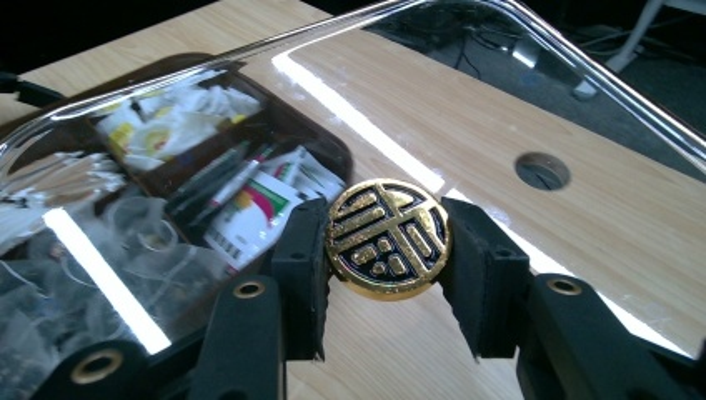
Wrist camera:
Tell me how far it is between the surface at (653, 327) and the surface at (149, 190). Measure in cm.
36.2
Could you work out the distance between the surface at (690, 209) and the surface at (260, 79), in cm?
44.5
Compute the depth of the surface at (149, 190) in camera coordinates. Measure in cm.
25.9
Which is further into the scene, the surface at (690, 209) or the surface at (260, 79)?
surface at (260, 79)
